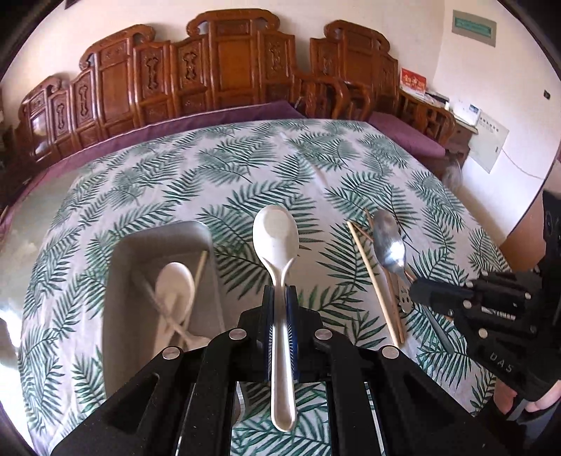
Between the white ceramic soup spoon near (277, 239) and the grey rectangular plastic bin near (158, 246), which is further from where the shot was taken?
Out of the grey rectangular plastic bin near (158, 246) and the white ceramic soup spoon near (277, 239), the one further from the camera is the grey rectangular plastic bin.
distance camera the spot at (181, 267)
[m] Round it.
The spot at (181, 267) lies at roughly 0.21 metres from the camera.
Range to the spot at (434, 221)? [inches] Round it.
The range from the camera to the spot at (434, 221) is 13 inches.
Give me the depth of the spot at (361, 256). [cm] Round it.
Seen from the camera, the spot at (361, 256) lies at a depth of 27 centimetres.
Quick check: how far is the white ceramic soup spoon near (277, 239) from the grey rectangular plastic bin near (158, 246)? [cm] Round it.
The real-world distance between the white ceramic soup spoon near (277, 239) and the grey rectangular plastic bin near (158, 246) is approximately 17 centimetres.
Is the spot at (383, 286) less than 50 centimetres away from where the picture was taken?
Yep.
